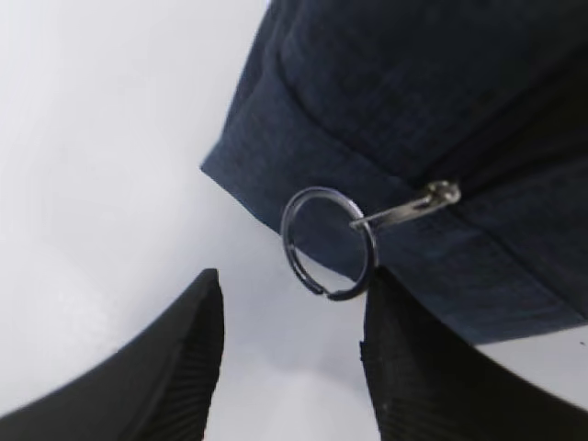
I want the one farther from the camera, point (x=436, y=261) or point (x=180, y=417). Return JSON. -> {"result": "point (x=436, y=261)"}
How much distance separates the camera from point (x=287, y=185)? Use metres. Return JSON. -> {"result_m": 0.125}
Which is closer to the camera if you compare point (x=412, y=68) and point (x=132, y=317)? Return JSON. -> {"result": "point (x=412, y=68)"}
Okay, point (x=121, y=130) versus point (x=338, y=21): which one's closer to the camera? Return JSON. -> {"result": "point (x=338, y=21)"}
Using depth, how far is point (x=338, y=21) from point (x=287, y=185)? Use metres. Return JSON. -> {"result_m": 0.056}
